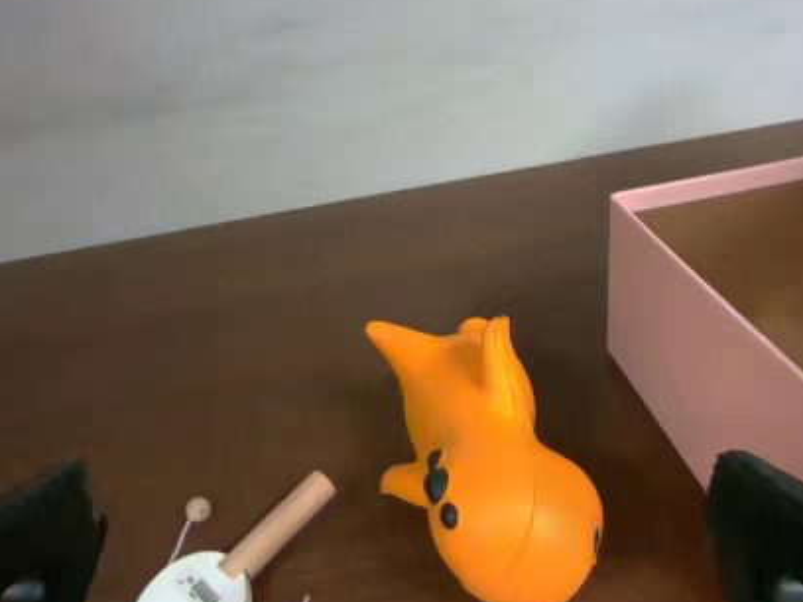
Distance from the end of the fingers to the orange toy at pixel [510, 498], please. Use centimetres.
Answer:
approx. 14.0 centimetres
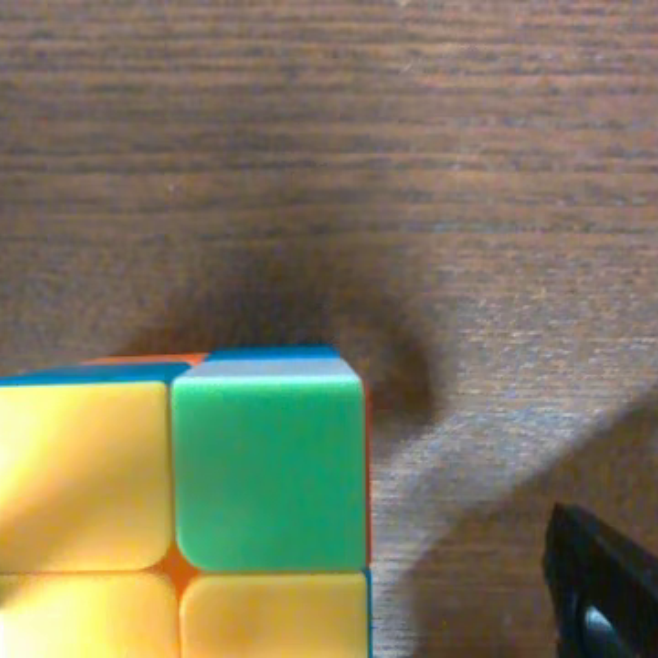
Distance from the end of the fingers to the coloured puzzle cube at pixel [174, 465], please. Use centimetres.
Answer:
approx. 2.9 centimetres
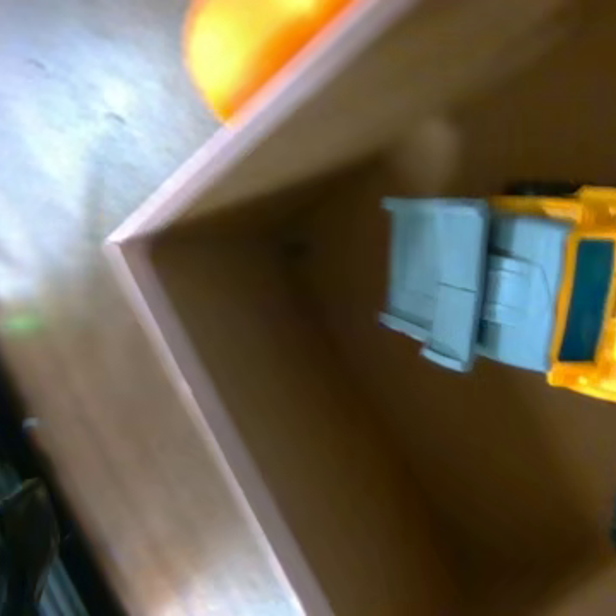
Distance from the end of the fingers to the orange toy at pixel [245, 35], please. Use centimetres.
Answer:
approx. 16.7 centimetres
